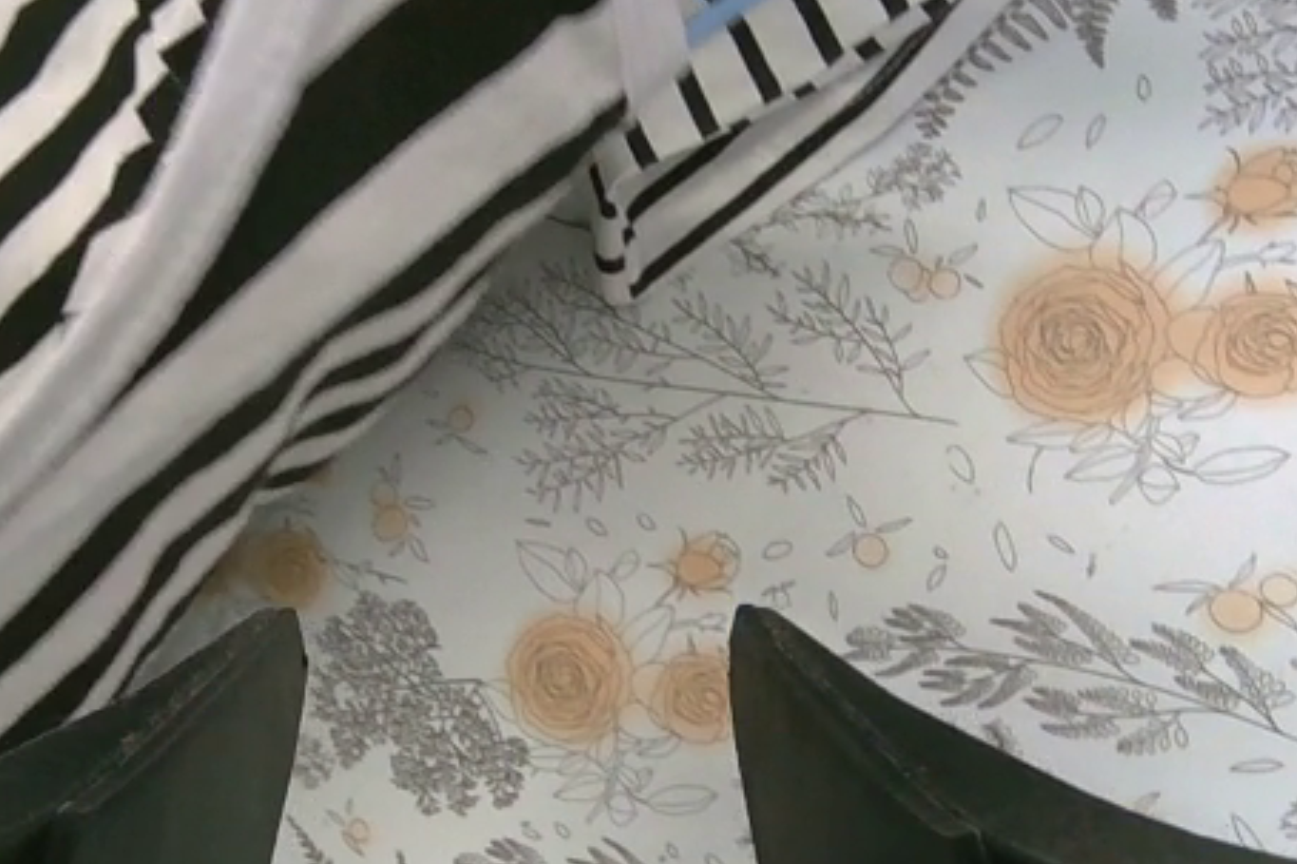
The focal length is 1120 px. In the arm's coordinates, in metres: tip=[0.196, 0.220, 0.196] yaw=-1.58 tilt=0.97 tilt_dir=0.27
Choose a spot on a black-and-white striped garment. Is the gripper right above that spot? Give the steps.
Black-and-white striped garment: pixel (657, 209)
Spot straight below the gripper: (771, 589)
Offset right in the image: about -0.027 m
Offset up in the image: about 0.107 m
Image right, in the arm's axes = (cos(yaw), sin(yaw)) = (cos(-1.58), sin(-1.58)) = (-0.009, -1.000)
Image up, in the arm's axes = (-sin(yaw), cos(yaw)) = (1.000, -0.009)
Move = offset right * image right + offset up * image up = -0.027 * (-0.009, -1.000) + 0.107 * (1.000, -0.009) = (0.107, 0.026) m
New position = tip + move = (0.196, 0.220) + (0.107, 0.026) = (0.303, 0.246) m
Length of the move = sqrt(0.107^2 + 0.026^2) = 0.110 m
Lined up (within 0.02 m)? 0.110 >= 0.02, so no
